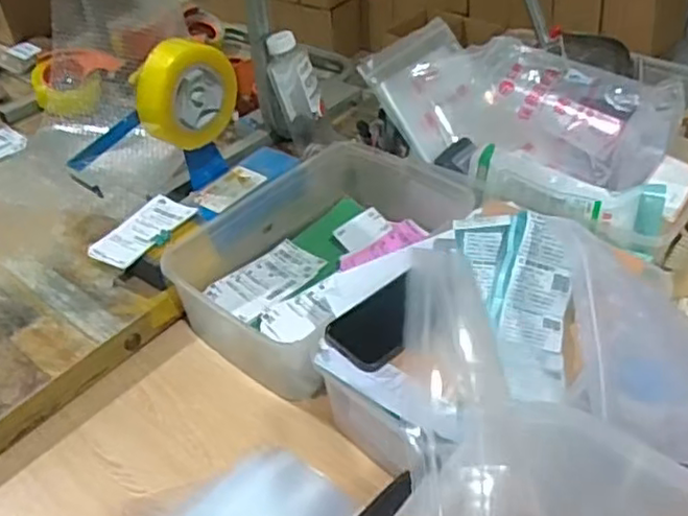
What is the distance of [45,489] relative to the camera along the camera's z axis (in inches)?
27.86

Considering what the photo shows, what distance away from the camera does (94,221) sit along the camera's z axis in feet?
3.20

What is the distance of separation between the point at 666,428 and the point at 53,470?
594mm

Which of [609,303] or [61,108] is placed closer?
[609,303]

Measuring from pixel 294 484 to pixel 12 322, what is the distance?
0.40 metres

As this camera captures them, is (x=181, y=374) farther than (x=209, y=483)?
Yes

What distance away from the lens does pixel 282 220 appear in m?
0.95

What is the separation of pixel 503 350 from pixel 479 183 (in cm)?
33.3

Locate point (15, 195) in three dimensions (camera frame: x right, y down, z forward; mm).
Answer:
(-488, -92, 1004)

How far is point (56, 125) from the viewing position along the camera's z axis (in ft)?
3.82

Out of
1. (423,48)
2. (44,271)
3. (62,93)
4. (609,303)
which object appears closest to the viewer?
(609,303)

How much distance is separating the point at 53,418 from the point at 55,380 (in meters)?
0.05

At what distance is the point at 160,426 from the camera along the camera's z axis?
76.6 centimetres

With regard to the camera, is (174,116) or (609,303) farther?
(174,116)

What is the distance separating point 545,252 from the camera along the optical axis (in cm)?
69.6

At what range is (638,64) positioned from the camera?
1.10 metres

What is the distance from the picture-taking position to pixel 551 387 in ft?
1.91

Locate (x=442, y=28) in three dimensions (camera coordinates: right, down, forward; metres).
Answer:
(0.144, -0.337, 1.024)

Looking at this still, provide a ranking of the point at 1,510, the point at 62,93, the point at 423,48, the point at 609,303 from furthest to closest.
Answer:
the point at 62,93, the point at 423,48, the point at 1,510, the point at 609,303

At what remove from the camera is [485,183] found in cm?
90.0

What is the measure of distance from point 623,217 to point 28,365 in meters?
0.71

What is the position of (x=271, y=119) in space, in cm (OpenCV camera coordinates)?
(-10.6, -20.3, 101.2)

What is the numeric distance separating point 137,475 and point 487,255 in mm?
436
